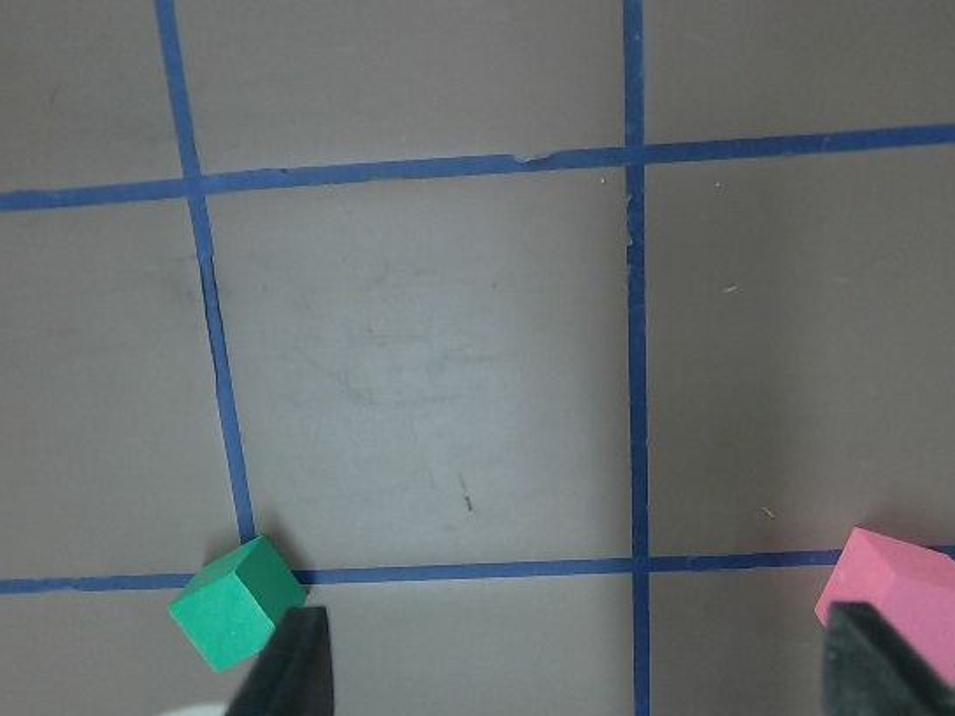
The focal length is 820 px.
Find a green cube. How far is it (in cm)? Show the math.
Pixel: (232, 604)
Opposite edges: (191, 639), (288, 567)
Size in pixels = sqrt((288 - 191)**2 + (639 - 567)**2) = 121 px
Physical size ~ 6.7 cm
Depth = focal length * physical size / size in pixels = 820 * 6.7 / 121 = 45.4 cm
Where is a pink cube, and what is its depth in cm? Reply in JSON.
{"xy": [919, 588], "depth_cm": 42.8}
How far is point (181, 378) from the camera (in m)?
0.48
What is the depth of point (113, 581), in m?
0.52
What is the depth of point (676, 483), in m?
0.48
